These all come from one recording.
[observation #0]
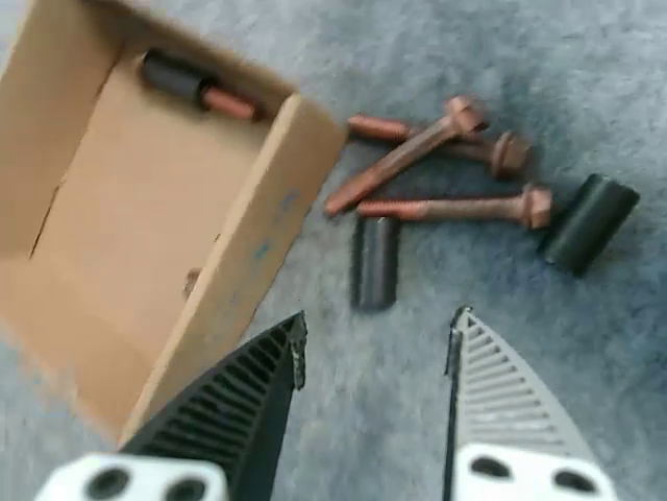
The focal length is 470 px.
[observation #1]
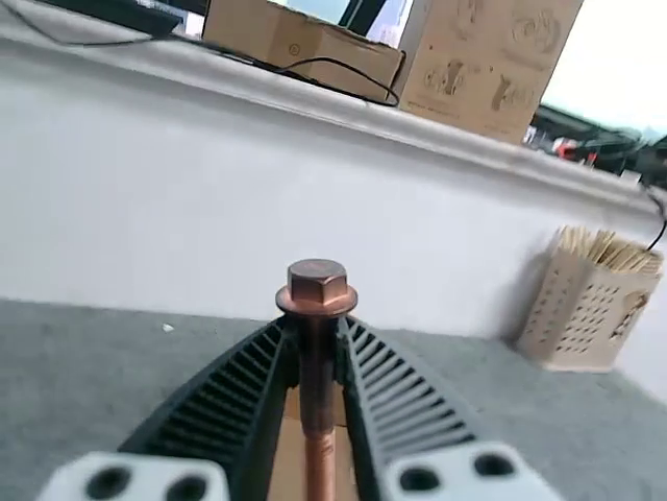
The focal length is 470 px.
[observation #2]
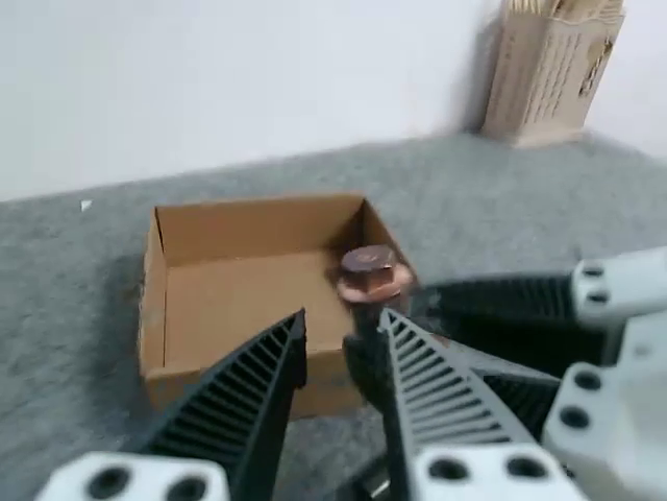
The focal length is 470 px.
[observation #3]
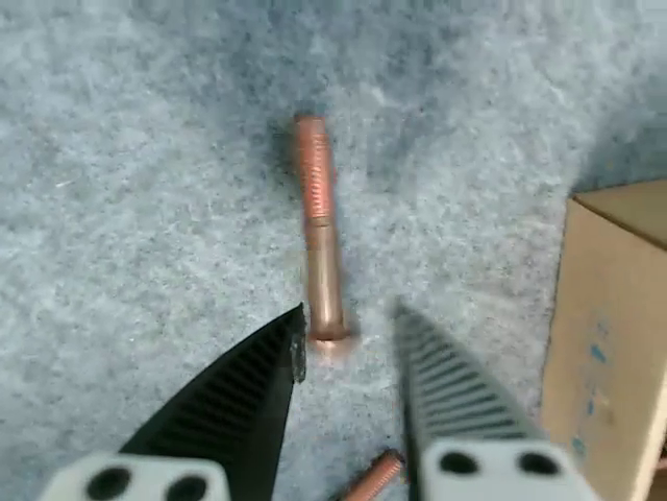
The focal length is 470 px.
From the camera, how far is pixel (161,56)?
11.9cm
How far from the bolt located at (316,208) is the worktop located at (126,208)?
5.3cm
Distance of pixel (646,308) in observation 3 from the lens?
12.9cm
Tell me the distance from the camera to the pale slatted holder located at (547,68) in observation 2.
54.9cm
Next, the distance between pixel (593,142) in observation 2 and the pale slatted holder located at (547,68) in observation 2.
14.5cm
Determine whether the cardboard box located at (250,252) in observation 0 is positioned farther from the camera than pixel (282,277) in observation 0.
no
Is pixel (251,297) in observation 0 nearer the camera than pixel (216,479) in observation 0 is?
no
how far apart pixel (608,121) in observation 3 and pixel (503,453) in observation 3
11.5cm
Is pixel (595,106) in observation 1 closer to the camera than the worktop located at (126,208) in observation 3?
no
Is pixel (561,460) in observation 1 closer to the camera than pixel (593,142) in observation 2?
yes
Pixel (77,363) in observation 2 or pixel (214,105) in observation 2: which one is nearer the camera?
pixel (77,363) in observation 2
